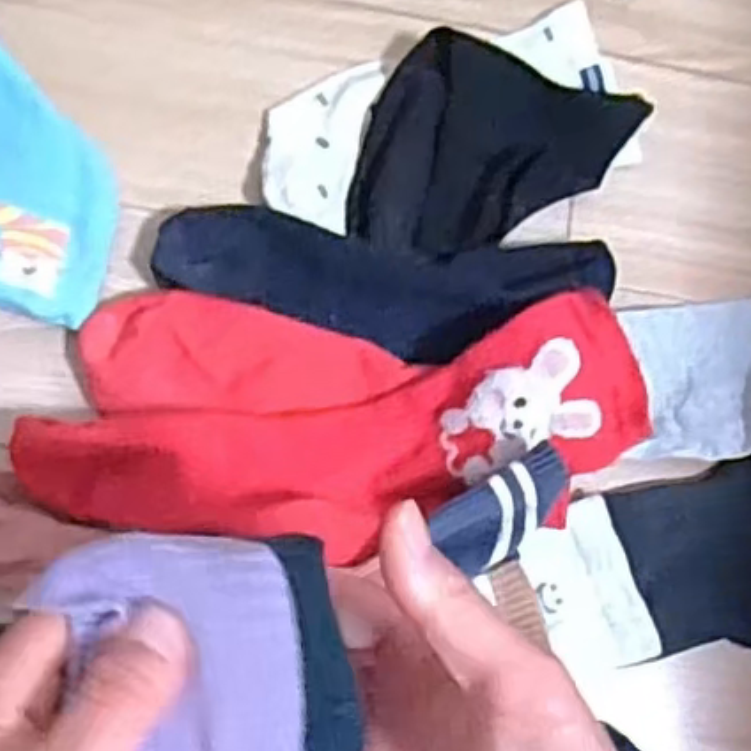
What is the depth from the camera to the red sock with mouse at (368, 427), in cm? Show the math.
Edge pixels: (14, 423), (651, 431)
True span across the view ≈ 29.2 cm
Apparent span = sqrt((651 - 14)^2 + (431 - 423)^2) = 637 px
Focal length ≈ 1030 px
Distance from the camera = focal length * true span / apparent span = 1030 * 29.2 / 637 = 47.2 cm
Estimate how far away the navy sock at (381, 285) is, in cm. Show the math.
Edge pixels: (152, 250), (610, 300)
True span across the view ≈ 21.8 cm
Apparent span = sqrt((610 - 152)^2 + (300 - 250)^2) = 461 px
Distance from the camera = focal length * true span / apparent span = 1030 * 21.8 / 461 = 48.7 cm
